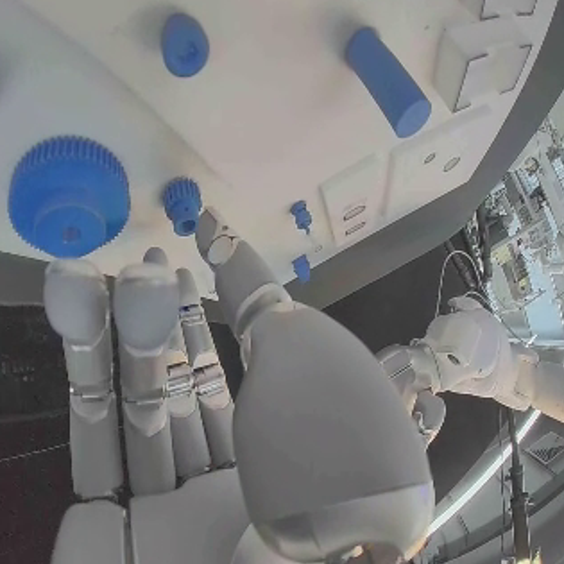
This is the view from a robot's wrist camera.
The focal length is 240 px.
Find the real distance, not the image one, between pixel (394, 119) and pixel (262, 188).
103 mm
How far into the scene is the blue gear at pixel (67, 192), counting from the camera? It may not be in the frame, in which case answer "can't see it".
73 mm
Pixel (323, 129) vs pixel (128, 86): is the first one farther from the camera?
yes
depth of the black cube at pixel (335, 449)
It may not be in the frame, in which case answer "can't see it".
can't see it
